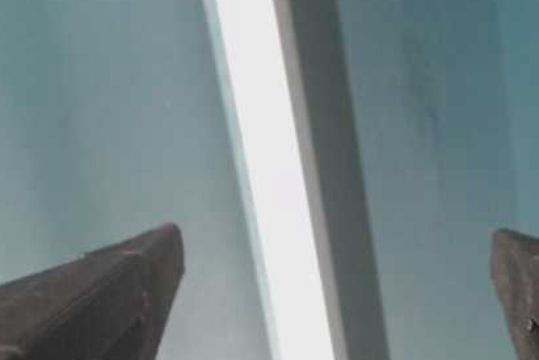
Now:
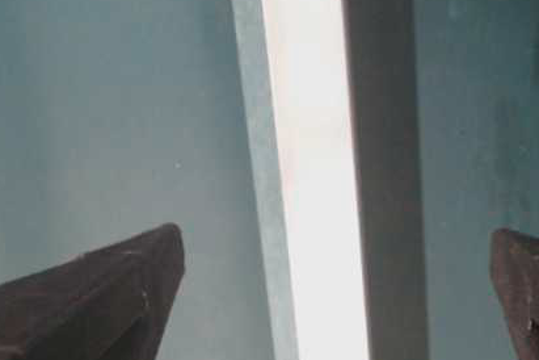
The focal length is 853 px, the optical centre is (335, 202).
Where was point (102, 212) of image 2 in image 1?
[109, 137]
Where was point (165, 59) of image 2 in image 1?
[150, 13]
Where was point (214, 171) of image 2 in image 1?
[191, 98]
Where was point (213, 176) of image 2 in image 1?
[191, 102]
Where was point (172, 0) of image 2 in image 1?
out of view
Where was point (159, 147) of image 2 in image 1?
[149, 82]
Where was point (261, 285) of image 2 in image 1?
[234, 188]
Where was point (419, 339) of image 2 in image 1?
[360, 225]
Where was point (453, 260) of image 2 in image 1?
[380, 157]
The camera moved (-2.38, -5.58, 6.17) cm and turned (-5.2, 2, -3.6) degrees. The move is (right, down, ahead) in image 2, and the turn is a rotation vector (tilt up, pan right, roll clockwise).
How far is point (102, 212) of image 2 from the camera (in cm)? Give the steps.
Match in image 1: (109, 137)
Lens distortion: small
With the camera's turn undone = (109, 137) rotated by (5.2, -2, 3.6) degrees = (81, 42)
Disparity in y = 42 - 212 = -170 px
Pixels from centre = 42 - 202 = -160 px
Depth = (focal length * move down - pixels from centre * move ahead) / disparity = (853 * (-5.58) - (-160) * 6.17) / (-170) = (-4759.74 - (-987.2)) / (-170) = -3772.54 / (-170) = 22.2 cm
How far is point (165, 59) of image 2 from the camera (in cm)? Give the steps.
Match in image 1: (150, 13)
Lens distortion: small
With the camera's turn undone = (150, 13) rotated by (5.2, -2, 3.6) degrees = (129, -85)
Disparity in y = -85 - 59 = -144 px
Pixels from centre = -85 - 202 = -287 px
Depth = (focal length * move down - pixels from centre * move ahead) / disparity = (853 * (-5.58) - (-287) * 6.17) / (-144) = (-4759.74 - (-1770.79)) / (-144) = -2988.95 / (-144) = 20.8 cm
